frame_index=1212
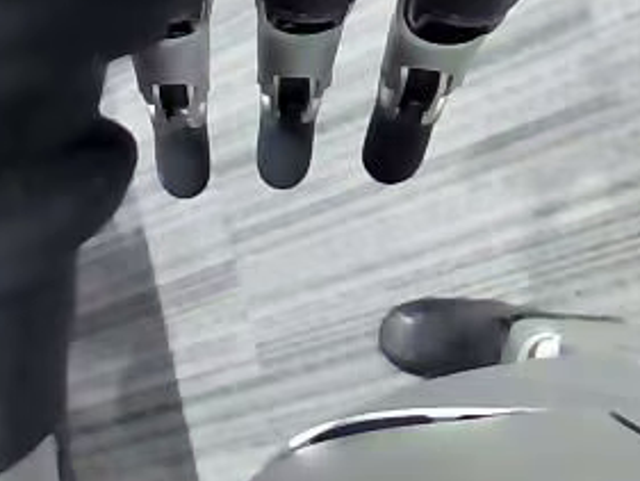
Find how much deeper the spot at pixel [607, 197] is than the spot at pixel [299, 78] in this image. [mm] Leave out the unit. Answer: 373
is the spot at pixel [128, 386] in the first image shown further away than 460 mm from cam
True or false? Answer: True
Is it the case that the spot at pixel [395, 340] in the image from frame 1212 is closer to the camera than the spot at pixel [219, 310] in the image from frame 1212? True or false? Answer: True
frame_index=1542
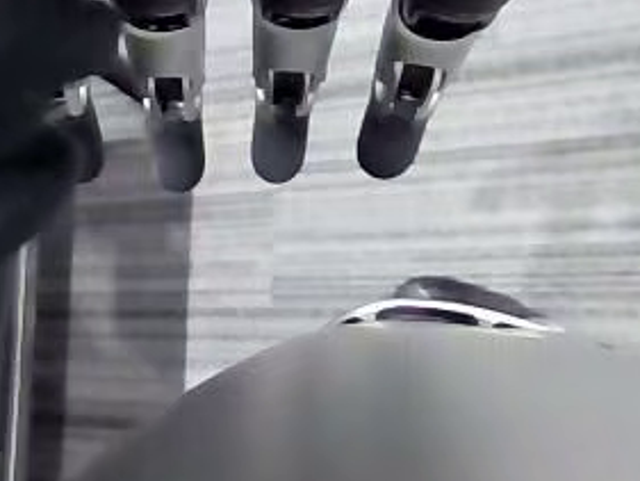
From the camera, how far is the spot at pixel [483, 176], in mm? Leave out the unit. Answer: 587
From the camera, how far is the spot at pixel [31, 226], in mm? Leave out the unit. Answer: 59
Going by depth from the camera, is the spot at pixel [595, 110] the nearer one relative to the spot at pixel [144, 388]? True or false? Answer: True
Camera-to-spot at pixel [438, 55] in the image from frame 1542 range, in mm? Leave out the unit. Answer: 126
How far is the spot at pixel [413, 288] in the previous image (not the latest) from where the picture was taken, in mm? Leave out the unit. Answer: 567
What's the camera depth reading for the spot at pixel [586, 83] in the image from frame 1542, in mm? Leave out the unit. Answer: 568
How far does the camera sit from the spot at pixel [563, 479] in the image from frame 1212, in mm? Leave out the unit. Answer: 117
